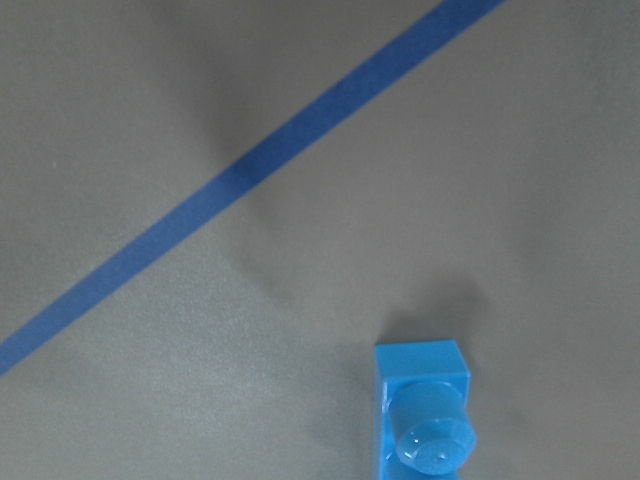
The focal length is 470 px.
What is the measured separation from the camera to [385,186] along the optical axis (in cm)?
14.8

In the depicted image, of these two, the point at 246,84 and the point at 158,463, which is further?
the point at 158,463

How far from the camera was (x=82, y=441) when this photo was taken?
199 millimetres

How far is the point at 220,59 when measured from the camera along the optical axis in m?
0.127

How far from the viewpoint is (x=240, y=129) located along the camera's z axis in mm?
137

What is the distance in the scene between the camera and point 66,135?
0.442 feet

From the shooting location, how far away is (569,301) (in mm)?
176

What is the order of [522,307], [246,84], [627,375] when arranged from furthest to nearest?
[627,375], [522,307], [246,84]

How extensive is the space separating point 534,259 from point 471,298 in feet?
0.085

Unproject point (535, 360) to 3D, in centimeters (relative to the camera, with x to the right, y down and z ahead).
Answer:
(8.8, 4.8, 19.0)

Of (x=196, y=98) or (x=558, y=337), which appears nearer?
(x=196, y=98)

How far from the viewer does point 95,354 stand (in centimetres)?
17.6

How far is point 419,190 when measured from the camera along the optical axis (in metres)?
0.150

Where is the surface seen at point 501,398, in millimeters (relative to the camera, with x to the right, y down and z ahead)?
(78, 67, 200)

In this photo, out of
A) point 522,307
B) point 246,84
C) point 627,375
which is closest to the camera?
point 246,84

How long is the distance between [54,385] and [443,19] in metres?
0.189

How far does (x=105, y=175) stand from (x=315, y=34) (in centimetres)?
7.5

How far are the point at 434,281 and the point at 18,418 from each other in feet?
0.580

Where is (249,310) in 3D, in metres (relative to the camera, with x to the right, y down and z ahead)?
(-0.026, 0.025, 0.170)

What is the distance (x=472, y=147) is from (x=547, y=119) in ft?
0.076

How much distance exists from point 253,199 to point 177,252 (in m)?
0.033

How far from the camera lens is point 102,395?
0.186 m
